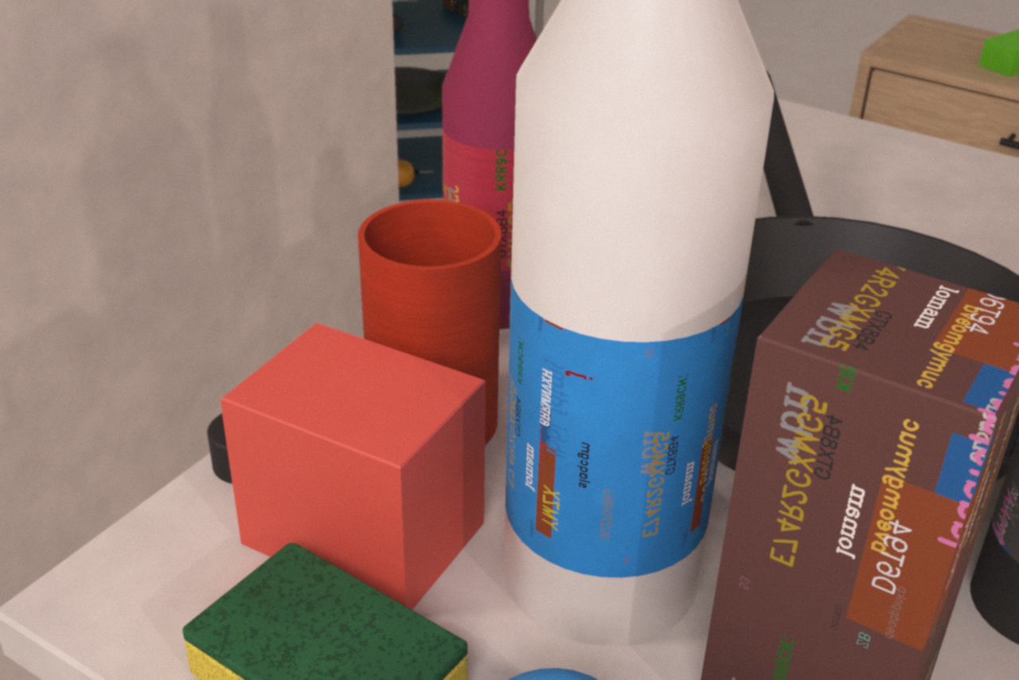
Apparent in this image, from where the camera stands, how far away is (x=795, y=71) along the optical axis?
327.2cm

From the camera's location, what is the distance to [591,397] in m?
0.434

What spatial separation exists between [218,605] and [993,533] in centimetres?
32.6

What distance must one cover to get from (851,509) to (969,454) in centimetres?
4.7

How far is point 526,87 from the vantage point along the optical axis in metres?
0.398

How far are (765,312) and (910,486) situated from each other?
35.2 cm

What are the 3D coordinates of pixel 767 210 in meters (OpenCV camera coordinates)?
(0.180, -0.090, 0.831)

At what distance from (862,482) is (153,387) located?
0.820 metres

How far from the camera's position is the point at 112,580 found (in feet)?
1.736

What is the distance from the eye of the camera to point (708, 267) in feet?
1.337

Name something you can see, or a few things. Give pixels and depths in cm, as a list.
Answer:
- mug [435, 297]: 54.6 cm

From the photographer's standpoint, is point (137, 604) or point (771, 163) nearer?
point (137, 604)

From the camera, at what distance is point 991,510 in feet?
1.901

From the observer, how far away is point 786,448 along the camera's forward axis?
1.278 feet

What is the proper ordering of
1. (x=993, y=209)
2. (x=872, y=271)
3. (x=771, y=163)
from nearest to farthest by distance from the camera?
(x=872, y=271) → (x=771, y=163) → (x=993, y=209)

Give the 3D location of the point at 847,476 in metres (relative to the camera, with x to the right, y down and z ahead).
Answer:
(0.108, 0.044, 0.381)

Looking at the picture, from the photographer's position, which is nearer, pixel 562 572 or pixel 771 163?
pixel 562 572

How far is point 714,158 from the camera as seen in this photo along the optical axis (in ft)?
1.256
